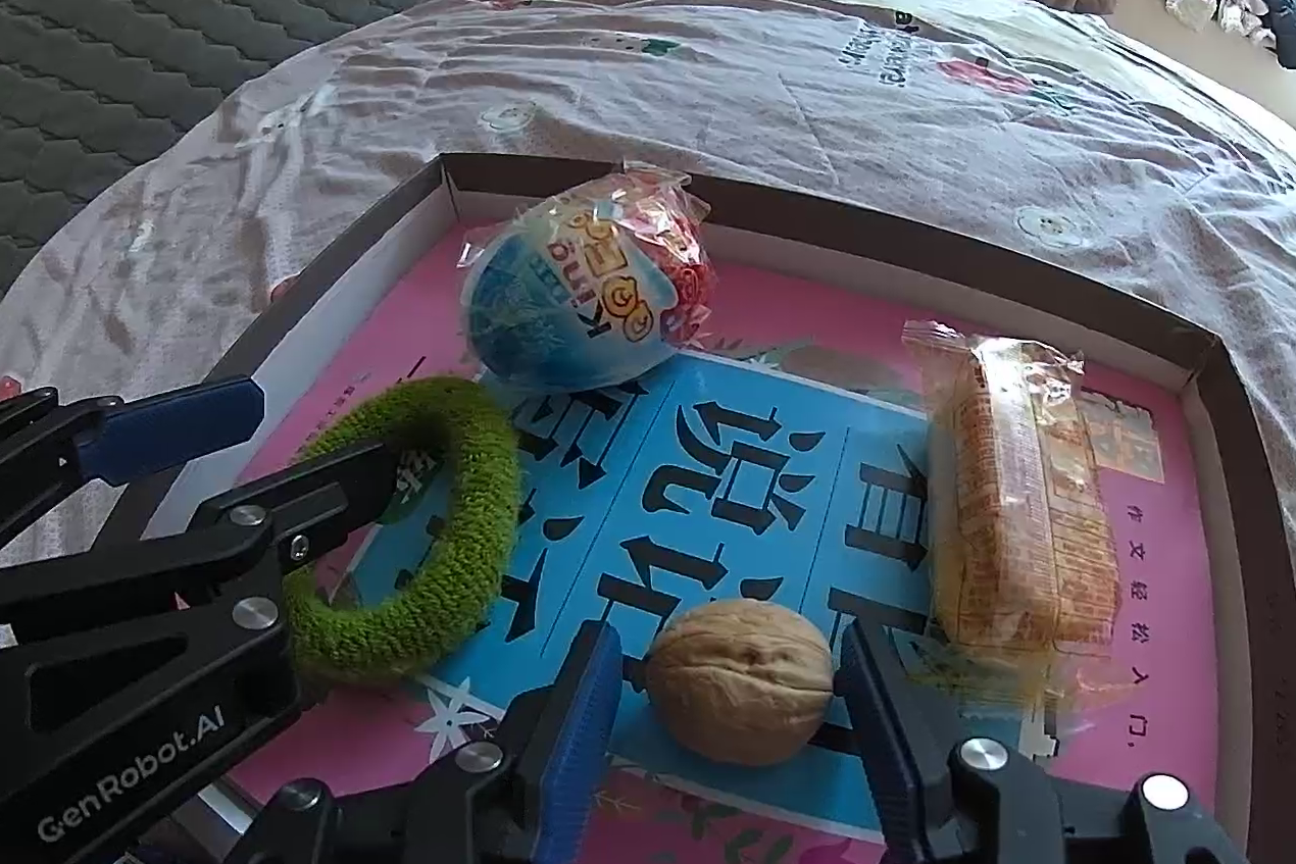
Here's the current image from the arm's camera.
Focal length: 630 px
Question: To shift the view from the wrapped cracker pack toward the walnut, should the camera pan right or left? Format: JSON
Answer: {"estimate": "left"}

Question: Which direction, right or left as seen in the image, should the wrapped cracker pack be nudged to get it farther from the walnut? Format: JSON
Answer: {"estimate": "right"}

Question: If the picture were flipped upside down, would the wrapped egg-shaped toy be above the wrapped cracker pack? Format: JSON
Answer: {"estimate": "no"}

